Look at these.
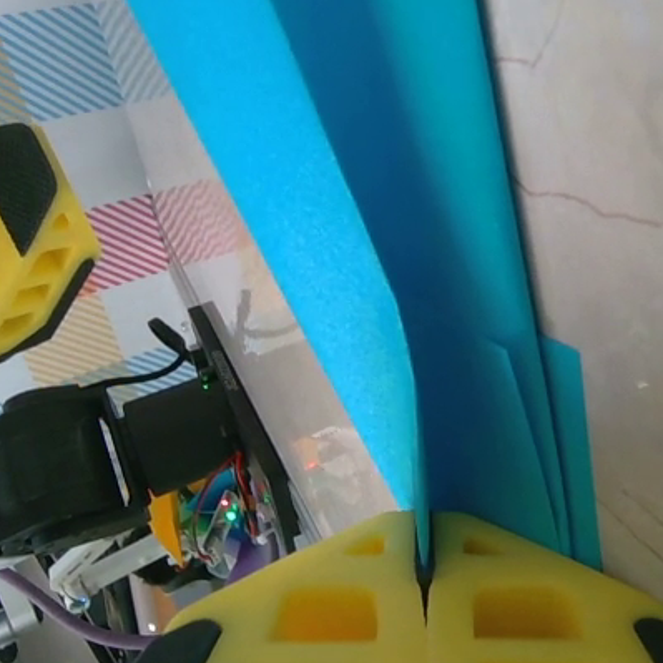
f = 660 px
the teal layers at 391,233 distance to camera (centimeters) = 7
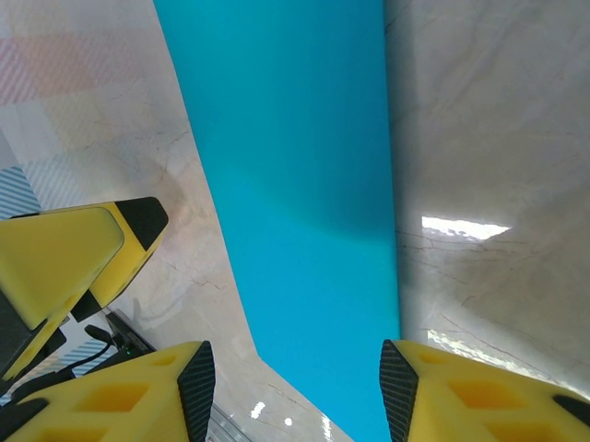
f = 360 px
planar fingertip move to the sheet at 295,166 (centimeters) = left by 0, then up by 4
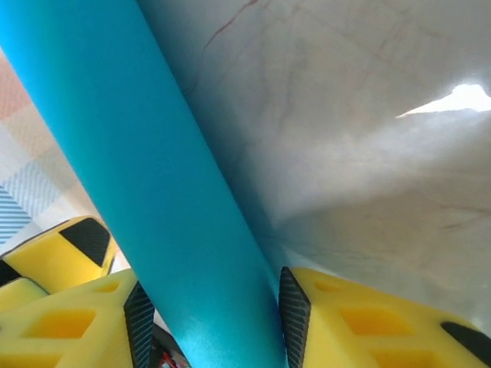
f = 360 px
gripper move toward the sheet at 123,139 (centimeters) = left by 2, then up by 5, then back by 1
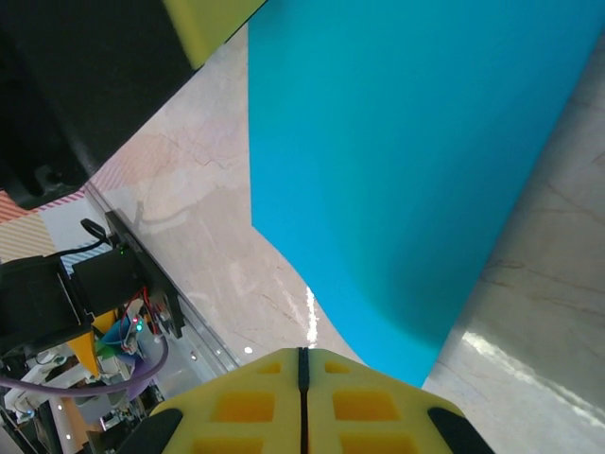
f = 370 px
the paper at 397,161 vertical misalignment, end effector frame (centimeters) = up by 5
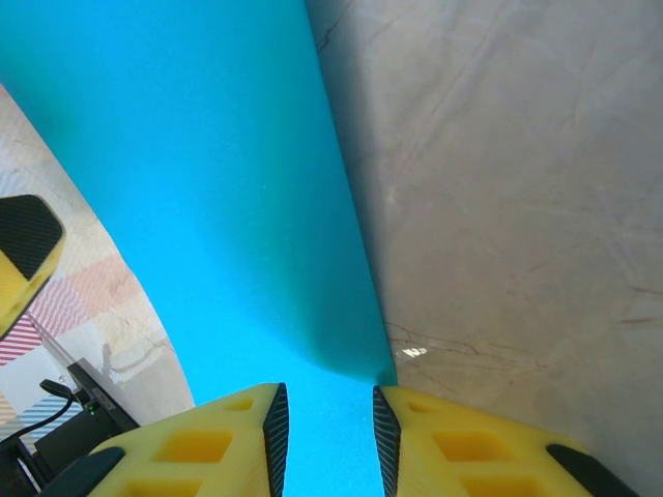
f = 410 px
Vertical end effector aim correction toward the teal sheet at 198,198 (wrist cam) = up
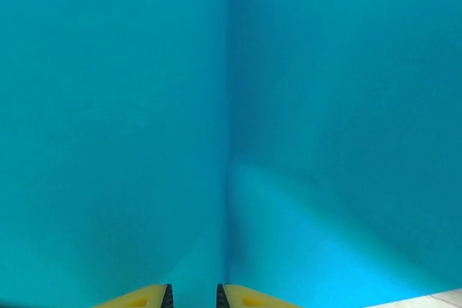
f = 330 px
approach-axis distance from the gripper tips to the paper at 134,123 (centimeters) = 3
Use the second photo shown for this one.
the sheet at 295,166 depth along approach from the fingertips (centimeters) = 5
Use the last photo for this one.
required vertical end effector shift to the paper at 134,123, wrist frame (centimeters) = up by 4
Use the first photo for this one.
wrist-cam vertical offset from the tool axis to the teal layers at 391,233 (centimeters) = up by 5
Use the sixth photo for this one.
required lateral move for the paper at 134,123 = left
